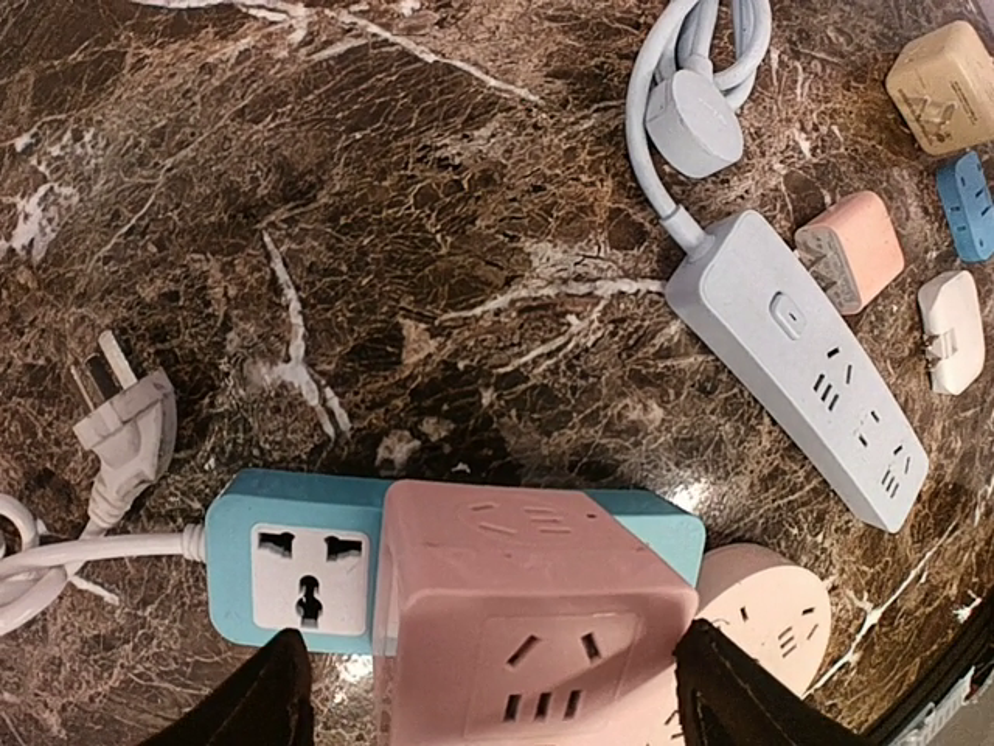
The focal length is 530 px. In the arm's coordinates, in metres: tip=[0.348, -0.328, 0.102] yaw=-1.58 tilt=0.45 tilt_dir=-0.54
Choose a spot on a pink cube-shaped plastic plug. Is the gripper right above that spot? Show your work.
Pink cube-shaped plastic plug: pixel (530, 625)
Where the gripper would land: (496, 657)
Gap right in the picture ≈ 0.004 m
Gap up in the picture ≈ 0.011 m
Picture right, in the arm's axes = (cos(yaw), sin(yaw)) = (cos(-1.58), sin(-1.58)) = (-0.009, -1.000)
Picture up, in the arm's axes = (-sin(yaw), cos(yaw)) = (1.000, -0.009)
Move = gap right * picture right + gap up * picture up = 0.004 * (-0.009, -1.000) + 0.011 * (1.000, -0.009) = (0.011, -0.004) m
Target = tip + move = (0.348, -0.328) + (0.011, -0.004) = (0.359, -0.332) m
Length of the move = sqrt(0.011^2 + (-0.004)^2) = 0.012 m
Lined up (within 0.02 m)? 0.012 < 0.02, so yes
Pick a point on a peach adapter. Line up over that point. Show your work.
Peach adapter: pixel (850, 247)
Where the gripper would land: (496, 657)
Gap right in the picture ≈ 0.165 m
Gap up in the picture ≈ 0.100 m
Picture right, in the arm's axes = (cos(yaw), sin(yaw)) = (cos(-1.58), sin(-1.58)) = (-0.009, -1.000)
Picture up, in the arm's axes = (-sin(yaw), cos(yaw)) = (1.000, -0.009)
Move = gap right * picture right + gap up * picture up = 0.165 * (-0.009, -1.000) + 0.100 * (1.000, -0.009) = (0.099, -0.166) m
Target = tip + move = (0.348, -0.328) + (0.099, -0.166) = (0.447, -0.494) m
Length of the move = sqrt(0.099^2 + (-0.166)^2) = 0.193 m
Lined up already (within 0.02 m)? 0.193 >= 0.02, so no
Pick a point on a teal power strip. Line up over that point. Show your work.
Teal power strip: pixel (344, 505)
Where the gripper would land: (496, 657)
Gap right in the picture ≈ -0.029 m
Gap up in the picture ≈ 0.018 m
Picture right, in the arm's axes = (cos(yaw), sin(yaw)) = (cos(-1.58), sin(-1.58)) = (-0.009, -1.000)
Picture up, in the arm's axes = (-sin(yaw), cos(yaw)) = (1.000, -0.009)
Move = gap right * picture right + gap up * picture up = -0.029 * (-0.009, -1.000) + 0.018 * (1.000, -0.009) = (0.018, 0.029) m
Target = tip + move = (0.348, -0.328) + (0.018, 0.029) = (0.366, -0.299) m
Length of the move = sqrt(0.018^2 + 0.029^2) = 0.034 m
Lined up already (within 0.02 m)? 0.034 >= 0.02, so no
